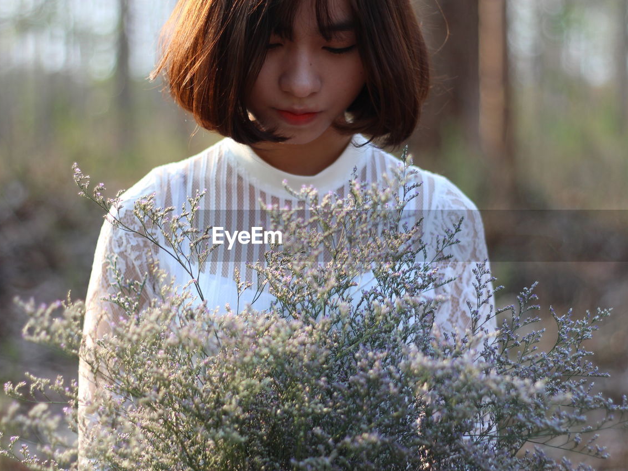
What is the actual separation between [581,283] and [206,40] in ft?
14.4

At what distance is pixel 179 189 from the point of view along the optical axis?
71.2 inches

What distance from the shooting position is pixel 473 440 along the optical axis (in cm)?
99

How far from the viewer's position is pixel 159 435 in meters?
0.92

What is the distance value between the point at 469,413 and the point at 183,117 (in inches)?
64.7

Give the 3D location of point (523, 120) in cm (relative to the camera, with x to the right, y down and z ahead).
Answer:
(389, -214, 1218)

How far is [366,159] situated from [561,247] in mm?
4058

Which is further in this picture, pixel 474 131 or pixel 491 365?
pixel 474 131

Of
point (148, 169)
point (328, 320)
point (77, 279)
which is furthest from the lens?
point (148, 169)

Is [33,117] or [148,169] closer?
[148,169]

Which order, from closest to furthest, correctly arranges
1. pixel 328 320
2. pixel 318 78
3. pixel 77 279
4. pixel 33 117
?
pixel 328 320, pixel 318 78, pixel 77 279, pixel 33 117

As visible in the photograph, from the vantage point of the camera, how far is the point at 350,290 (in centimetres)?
167

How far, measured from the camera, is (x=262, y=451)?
2.92 feet

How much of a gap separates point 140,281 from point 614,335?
12.4ft

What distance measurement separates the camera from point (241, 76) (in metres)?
1.48

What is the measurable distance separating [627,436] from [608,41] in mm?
21024

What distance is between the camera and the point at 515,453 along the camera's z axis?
100 cm

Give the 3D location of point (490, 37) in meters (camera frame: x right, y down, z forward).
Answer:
(1.71, -1.91, 6.35)

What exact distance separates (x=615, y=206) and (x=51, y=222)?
16.6 feet

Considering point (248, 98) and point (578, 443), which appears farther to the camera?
point (248, 98)

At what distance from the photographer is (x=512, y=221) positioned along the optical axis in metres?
5.44

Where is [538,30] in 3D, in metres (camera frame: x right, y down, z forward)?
(6.82, -6.24, 19.95)

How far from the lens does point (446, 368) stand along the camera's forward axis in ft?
2.54
